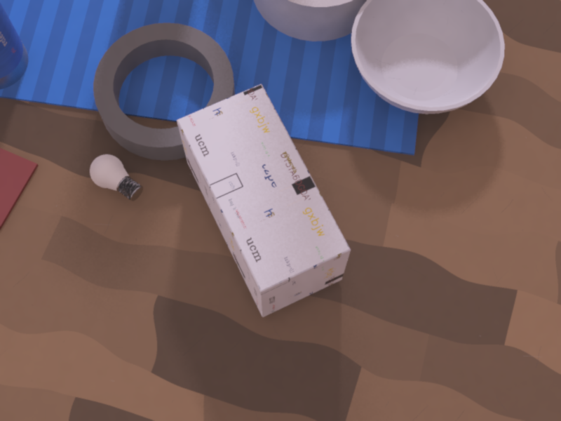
In camera coordinates, the box at pixel x=264, y=200 has a depth of 20.7in.
A string stretched from the box at pixel x=264, y=200 to the bowl at pixel x=428, y=52 would measure 8.3in.
The image puts the bowl at pixel x=428, y=52 at a depth of 25.4in.
From the lens, the bulb at pixel x=114, y=177 is about 23.3in away.
Looking through the camera, pixel x=206, y=216 is about 23.8in away.
Between pixel x=438, y=81 and the bulb at pixel x=114, y=177, the distance is 10.3in.
Measured from the camera, pixel x=368, y=33 sits behind pixel x=192, y=122 by 3.4in.
